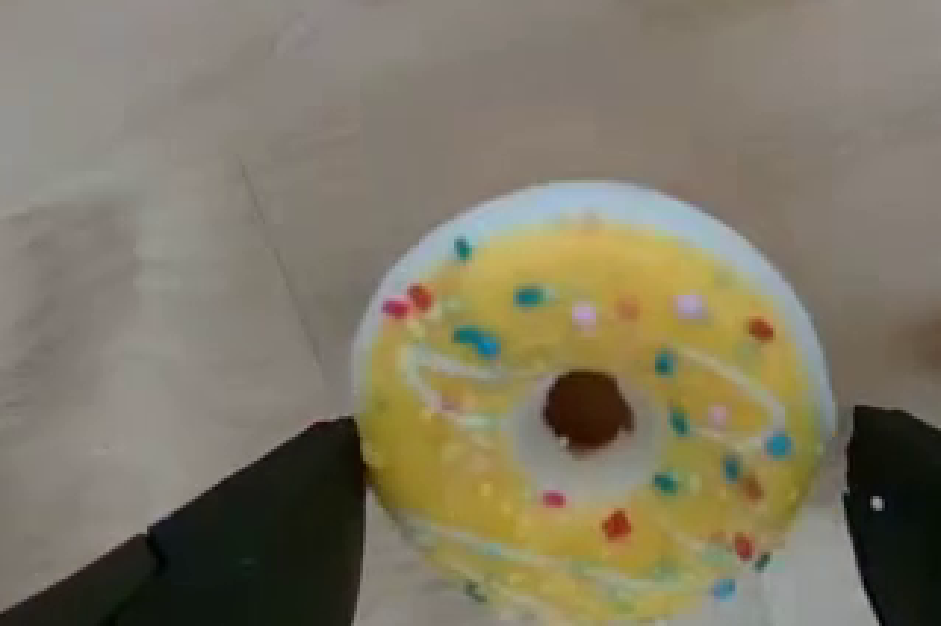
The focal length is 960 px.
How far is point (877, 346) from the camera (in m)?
0.129
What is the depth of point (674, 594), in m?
0.105
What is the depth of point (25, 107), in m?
0.123
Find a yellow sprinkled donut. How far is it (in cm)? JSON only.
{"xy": [591, 382], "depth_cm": 10.6}
